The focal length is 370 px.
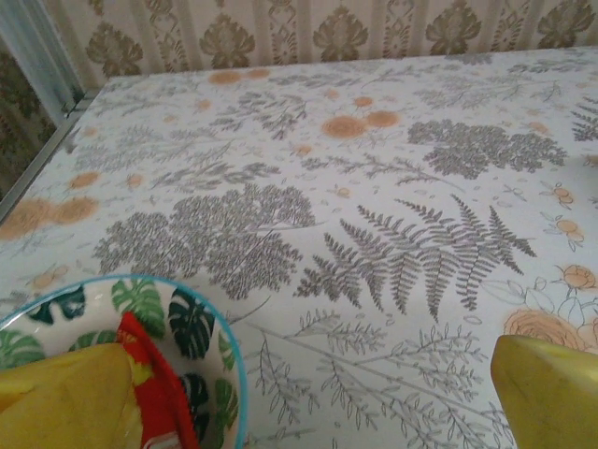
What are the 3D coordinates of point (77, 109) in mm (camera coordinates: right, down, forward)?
(-278, -142, 444)

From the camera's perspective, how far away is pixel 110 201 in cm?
29.1

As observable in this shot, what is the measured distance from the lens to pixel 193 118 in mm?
378

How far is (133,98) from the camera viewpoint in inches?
16.35

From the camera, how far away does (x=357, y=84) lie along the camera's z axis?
414 mm

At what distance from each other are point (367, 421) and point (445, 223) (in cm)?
14.6

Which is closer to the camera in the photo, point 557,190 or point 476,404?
point 476,404

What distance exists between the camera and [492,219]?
258mm

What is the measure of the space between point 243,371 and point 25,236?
0.232 meters

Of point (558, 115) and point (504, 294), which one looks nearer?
point (504, 294)

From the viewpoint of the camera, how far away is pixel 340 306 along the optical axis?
21.5 centimetres

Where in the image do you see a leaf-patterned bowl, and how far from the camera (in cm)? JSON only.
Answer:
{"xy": [210, 327], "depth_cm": 15.2}

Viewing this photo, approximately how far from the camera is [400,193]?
282 mm

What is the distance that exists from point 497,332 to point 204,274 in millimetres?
177

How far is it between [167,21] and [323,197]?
0.323 meters

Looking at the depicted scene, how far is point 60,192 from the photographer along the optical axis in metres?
0.303

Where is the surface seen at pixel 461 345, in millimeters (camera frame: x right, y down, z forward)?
(85, 65, 195)

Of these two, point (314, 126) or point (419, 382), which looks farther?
point (314, 126)
